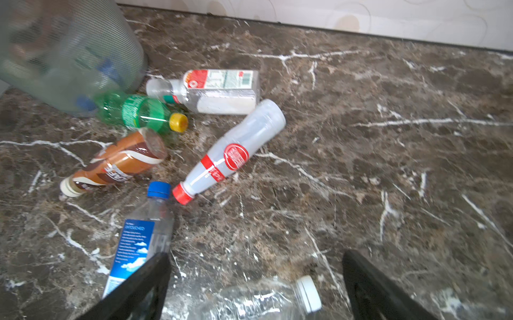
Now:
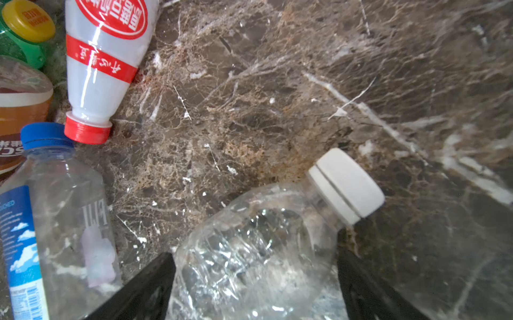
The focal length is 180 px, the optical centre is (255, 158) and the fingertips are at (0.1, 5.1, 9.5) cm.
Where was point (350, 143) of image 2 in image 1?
[315, 272]
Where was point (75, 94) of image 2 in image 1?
[191, 177]
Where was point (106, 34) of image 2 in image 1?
[224, 164]
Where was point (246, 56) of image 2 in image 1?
[282, 204]
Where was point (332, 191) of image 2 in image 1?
[305, 296]
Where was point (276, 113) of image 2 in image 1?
[287, 239]
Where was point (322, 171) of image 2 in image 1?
[303, 286]
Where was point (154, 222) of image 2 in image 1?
[196, 266]
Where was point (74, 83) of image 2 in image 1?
[195, 174]
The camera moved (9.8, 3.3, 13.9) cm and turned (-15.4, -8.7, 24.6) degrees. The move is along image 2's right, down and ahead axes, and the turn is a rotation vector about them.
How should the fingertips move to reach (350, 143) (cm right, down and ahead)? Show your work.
Match in image 1: (315, 272)
Lens distortion: small, but non-square pixels can throw off triangulation
Depth by eye: about 11.4 cm
Right of the camera = (x - centre x) * depth / focal length = (350 - 255) * 11.4 / 180 = 6.0 cm
Down from the camera = (y - centre y) * depth / focal length = (143 - 158) * 11.4 / 180 = -0.9 cm
From the fingertips = (right, down, depth) - fingertips = (6.0, -0.9, 11.4) - (0.1, 5.1, 9.5) = (5.9, -6.0, 1.9) cm
If I closed now, would that point be between the fingertips? no
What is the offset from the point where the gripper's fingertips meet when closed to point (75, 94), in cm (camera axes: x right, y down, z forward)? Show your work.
Match in image 1: (191, 177)
Lens distortion: small
With the camera's turn undone = (191, 177) rotated by (15.4, 8.7, -24.6) degrees = (223, 148)
Shift in x = 223 - 75 = 148 px
Pixels from centre = 223 - 255 = -32 px
Depth = (focal length * move right - pixels from centre * move ahead) / shift = (180 * 9.8 - (-32) * 13.9) / 148 = (1764 - (-444.8)) / 148 = 2208.8 / 148 = 14.9 cm
Right of the camera: about -15.0 cm
Down from the camera: about -5.0 cm
From the fingertips = (right, down, depth) - fingertips = (-15.0, -5.0, 14.9) - (0.1, 5.1, 9.5) = (-15.1, -10.1, 5.4) cm
If I closed now, would that point be between the fingertips? no
